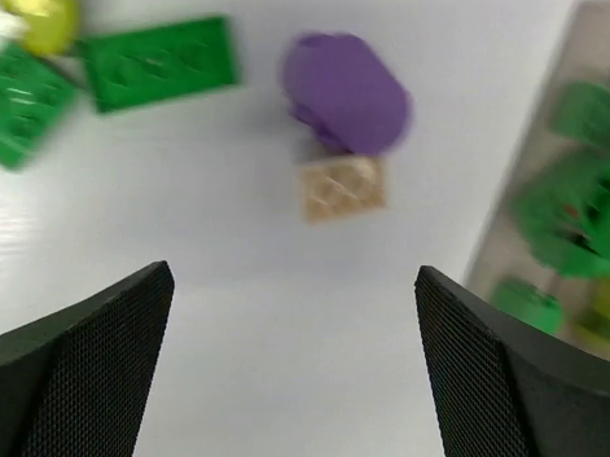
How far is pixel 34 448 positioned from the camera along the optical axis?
0.260 ft

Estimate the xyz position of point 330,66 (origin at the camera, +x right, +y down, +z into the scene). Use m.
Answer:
(0.011, -0.068, 0.212)

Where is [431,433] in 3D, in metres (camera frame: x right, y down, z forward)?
(0.088, 0.142, 0.355)

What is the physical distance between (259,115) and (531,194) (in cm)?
17.5

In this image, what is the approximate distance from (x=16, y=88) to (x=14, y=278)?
3.56 inches

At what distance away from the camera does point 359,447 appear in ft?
1.109

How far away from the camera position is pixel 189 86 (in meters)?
0.213

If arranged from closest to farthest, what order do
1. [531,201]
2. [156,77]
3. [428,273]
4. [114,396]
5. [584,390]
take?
[584,390], [114,396], [428,273], [156,77], [531,201]

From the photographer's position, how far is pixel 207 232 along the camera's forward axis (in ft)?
0.831

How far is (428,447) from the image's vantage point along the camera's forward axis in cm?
35.9

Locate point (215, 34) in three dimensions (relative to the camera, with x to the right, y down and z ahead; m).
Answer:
(-0.038, -0.082, 0.211)

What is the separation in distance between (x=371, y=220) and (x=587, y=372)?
0.680ft

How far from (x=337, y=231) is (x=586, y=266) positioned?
0.490 ft

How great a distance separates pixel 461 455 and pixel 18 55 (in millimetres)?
197

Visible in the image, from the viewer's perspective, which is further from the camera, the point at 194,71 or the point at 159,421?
the point at 159,421

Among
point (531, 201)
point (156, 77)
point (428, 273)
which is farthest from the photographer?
point (531, 201)

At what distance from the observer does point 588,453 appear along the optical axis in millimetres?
58

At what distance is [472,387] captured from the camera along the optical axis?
0.098 meters

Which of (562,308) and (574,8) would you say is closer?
(574,8)

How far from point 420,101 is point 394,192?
0.050 m

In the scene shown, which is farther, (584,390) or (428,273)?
(428,273)

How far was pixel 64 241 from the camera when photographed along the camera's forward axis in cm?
23.4

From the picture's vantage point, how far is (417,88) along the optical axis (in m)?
0.260
